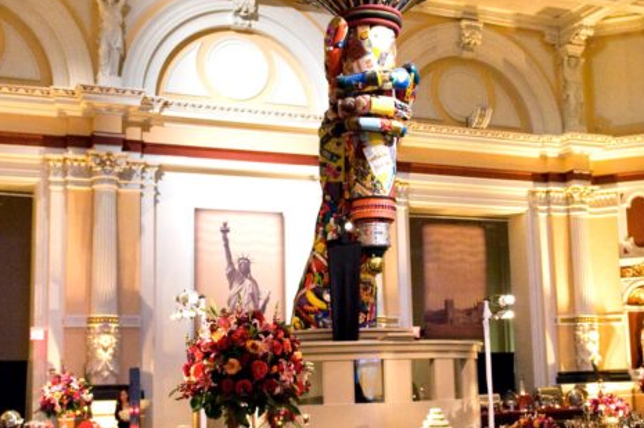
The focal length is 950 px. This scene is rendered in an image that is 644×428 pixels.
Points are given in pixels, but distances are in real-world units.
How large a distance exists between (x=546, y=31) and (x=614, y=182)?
11.2 feet

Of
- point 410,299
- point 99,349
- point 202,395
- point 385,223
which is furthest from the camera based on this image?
point 410,299

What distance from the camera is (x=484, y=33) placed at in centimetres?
1885

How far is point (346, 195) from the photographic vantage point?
12.4 metres

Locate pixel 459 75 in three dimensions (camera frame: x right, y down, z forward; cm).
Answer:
(270, -271, 1863)

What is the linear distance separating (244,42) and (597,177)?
7.55 metres

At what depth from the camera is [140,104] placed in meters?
15.5

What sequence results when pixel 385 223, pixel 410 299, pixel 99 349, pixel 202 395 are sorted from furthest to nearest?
pixel 410 299
pixel 99 349
pixel 385 223
pixel 202 395

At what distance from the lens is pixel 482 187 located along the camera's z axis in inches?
721

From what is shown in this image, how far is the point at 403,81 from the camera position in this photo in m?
12.0

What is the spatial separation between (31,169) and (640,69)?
1184 cm

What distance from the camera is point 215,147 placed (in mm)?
16336

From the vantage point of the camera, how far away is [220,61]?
54.9 ft

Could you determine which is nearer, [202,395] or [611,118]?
[202,395]

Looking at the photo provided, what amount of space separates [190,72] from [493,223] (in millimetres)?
10621

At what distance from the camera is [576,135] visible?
18.6 m

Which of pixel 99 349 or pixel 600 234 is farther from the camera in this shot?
pixel 600 234

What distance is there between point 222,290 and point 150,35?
4414 millimetres

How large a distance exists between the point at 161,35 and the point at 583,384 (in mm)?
10040

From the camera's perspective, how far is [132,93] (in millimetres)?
15366

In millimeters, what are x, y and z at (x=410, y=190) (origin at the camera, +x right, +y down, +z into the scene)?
(1653, -435, 17631)

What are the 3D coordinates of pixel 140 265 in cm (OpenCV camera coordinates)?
(-288, 82, 1545)

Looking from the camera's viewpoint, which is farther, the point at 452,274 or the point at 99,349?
the point at 452,274
